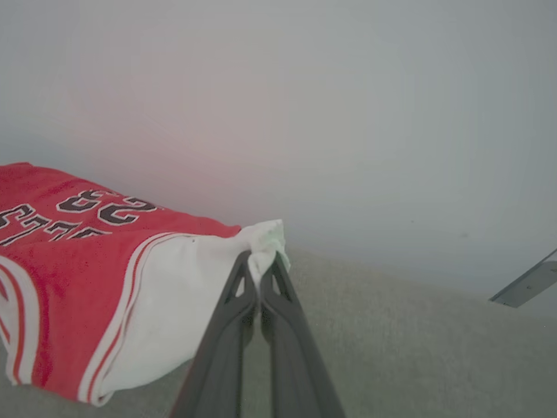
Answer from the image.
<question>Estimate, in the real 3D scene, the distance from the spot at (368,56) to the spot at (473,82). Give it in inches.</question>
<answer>3.9</answer>
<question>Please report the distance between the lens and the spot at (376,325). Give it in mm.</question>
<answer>231</answer>
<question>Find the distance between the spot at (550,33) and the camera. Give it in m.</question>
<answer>0.235</answer>
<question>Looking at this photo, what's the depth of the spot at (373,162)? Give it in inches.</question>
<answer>14.3</answer>
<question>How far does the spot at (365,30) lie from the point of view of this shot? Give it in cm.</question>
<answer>25.8</answer>
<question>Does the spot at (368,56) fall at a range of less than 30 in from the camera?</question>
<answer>yes</answer>
